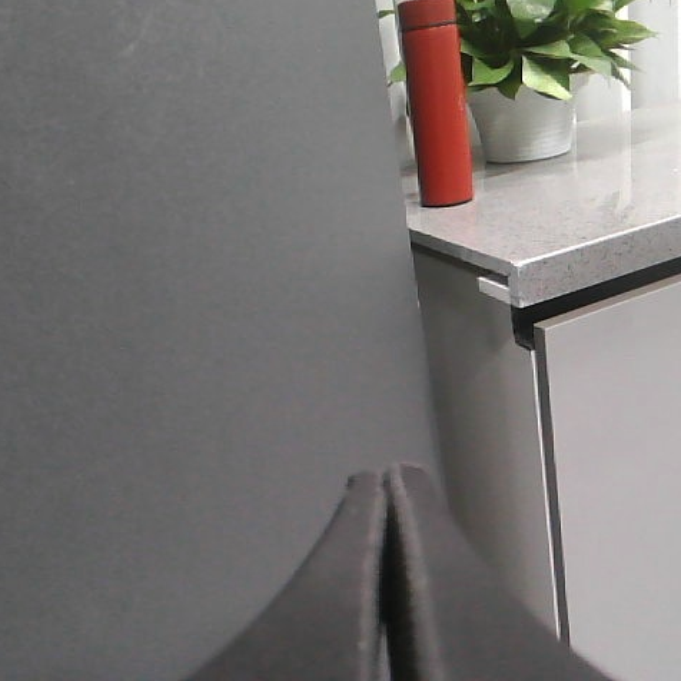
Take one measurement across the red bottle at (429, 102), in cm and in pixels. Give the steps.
True span ≈ 7.3 cm
Edge pixels: (408, 105), (465, 98)
Span in pixels = √((465 − 408)² + (105 − 98)²) = 57 px
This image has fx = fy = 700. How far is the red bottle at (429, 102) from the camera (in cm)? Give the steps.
Depth = focal length × true span ÷ span in pixels = 700 × 7.3 ÷ 57 = 89.6 cm
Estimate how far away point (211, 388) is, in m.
0.54
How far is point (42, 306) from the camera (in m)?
0.44
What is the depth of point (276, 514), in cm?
59.0
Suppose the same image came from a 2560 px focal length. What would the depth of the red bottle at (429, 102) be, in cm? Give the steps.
Depth = focal length × true span ÷ span in pixels = 2560 × 7.3 ÷ 57 = 327.9 cm
